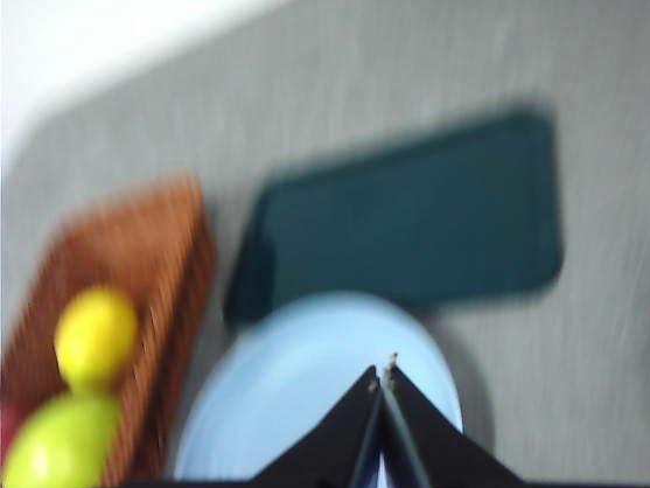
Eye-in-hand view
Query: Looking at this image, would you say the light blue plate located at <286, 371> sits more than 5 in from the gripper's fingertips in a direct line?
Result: Yes.
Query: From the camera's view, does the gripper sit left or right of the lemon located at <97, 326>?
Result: Right.
